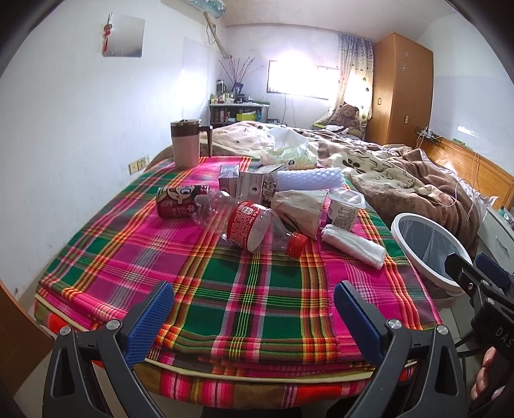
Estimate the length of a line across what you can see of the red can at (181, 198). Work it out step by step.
True size ≈ 5.2 cm
Edges: (181, 185), (183, 218)
Size in the image = √((183 − 181)² + (218 − 185)²) = 33 px
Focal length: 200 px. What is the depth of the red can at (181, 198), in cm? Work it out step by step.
Distance from the camera = focal length × true size / size in the image = 200 × 5.2 / 33 = 31.5 cm
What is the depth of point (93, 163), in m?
0.908
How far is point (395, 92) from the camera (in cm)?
134.0
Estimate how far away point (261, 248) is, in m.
0.254
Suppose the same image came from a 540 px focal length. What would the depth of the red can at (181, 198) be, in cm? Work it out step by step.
Distance from the camera = focal length × true size / size in the image = 540 × 5.2 / 33 = 85.1 cm
